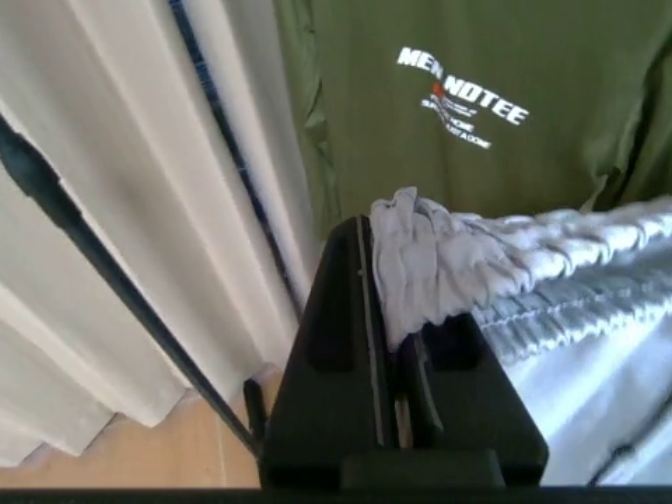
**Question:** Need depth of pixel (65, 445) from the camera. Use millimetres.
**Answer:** about 1031 millimetres

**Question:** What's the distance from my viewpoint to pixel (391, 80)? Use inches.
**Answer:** about 19.2 inches

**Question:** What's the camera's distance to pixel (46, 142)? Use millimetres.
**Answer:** about 537 millimetres

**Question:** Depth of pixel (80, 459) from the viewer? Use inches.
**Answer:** about 42.3 inches

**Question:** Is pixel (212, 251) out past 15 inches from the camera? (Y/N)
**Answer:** Y

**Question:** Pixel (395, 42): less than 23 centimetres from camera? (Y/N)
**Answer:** N

